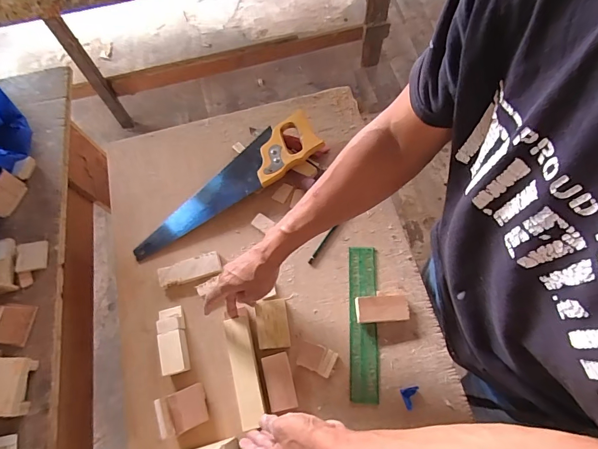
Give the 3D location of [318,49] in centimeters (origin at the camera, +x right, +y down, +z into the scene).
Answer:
(8.7, -76.8, 165.1)

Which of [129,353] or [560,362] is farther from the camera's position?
[129,353]

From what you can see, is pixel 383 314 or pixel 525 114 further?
pixel 383 314

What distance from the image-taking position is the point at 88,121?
5.605 feet

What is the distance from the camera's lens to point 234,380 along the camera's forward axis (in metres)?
0.59

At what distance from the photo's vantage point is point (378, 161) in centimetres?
43.8

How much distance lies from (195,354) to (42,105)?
63.0 centimetres

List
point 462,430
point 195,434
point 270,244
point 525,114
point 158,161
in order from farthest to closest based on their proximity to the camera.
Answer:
point 158,161 > point 195,434 > point 270,244 > point 462,430 > point 525,114

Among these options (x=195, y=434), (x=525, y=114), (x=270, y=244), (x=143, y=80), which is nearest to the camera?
(x=525, y=114)

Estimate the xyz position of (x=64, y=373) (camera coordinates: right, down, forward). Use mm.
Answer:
(-484, 309, 776)

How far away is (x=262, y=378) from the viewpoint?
0.59 m

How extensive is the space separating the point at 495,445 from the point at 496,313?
118 millimetres

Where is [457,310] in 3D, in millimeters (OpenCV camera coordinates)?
(185, 100, 436)

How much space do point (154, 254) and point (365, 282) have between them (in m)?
0.39

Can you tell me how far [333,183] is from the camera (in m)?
0.47

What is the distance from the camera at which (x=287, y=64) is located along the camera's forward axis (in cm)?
172.2

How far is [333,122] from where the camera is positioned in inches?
30.44

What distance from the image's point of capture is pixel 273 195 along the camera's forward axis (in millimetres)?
722

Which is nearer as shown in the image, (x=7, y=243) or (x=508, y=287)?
(x=508, y=287)

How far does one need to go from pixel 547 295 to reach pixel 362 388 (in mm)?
370

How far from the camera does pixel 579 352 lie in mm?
273

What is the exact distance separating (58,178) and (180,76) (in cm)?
95.8

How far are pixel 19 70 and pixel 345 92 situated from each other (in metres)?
2.02
